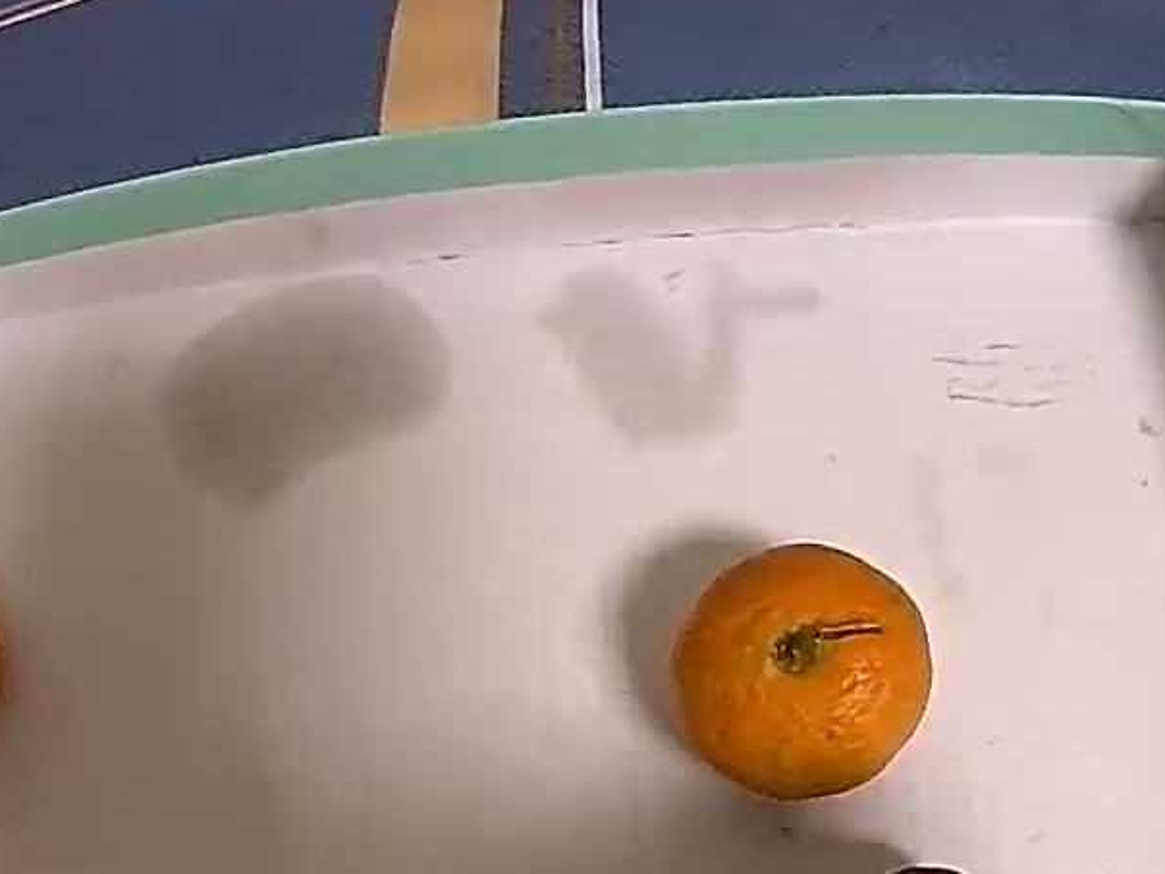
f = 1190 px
Input: Would pulling the orange at (799, 656) to the right bring it closer to the centre of the photo?
Output: no
Input: If you push the orange at (799, 656) toward the centre of the photo, on which side of it are you, left or right?
Output: right
